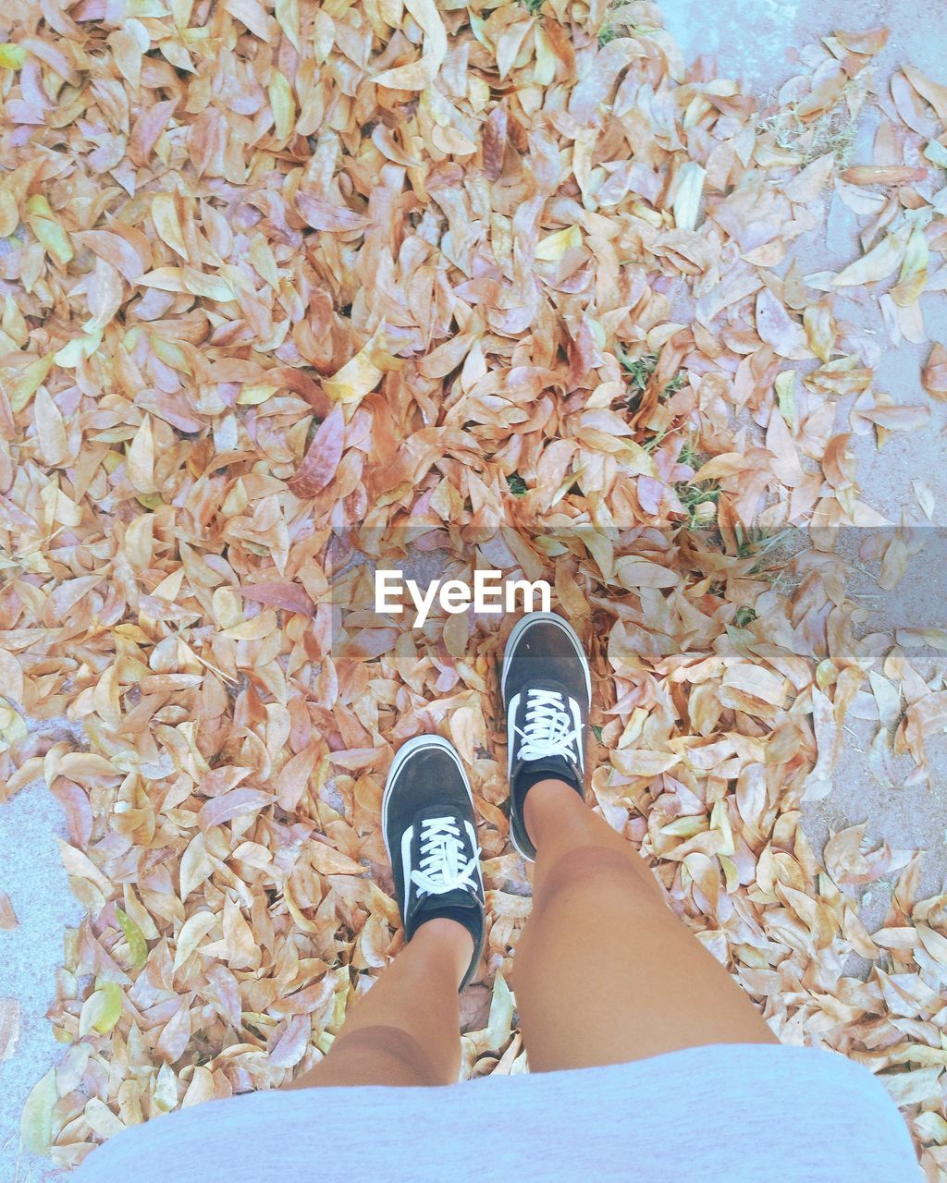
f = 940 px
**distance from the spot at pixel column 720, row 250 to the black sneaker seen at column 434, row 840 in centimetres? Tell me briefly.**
My estimate is 67.4 centimeters.

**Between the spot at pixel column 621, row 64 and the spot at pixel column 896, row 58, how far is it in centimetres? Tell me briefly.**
It comes to 30.8 centimeters.

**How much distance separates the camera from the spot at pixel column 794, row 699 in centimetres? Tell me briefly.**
The depth is 96.8 centimeters.

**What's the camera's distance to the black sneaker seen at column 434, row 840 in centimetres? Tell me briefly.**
Approximately 94.8 centimeters.

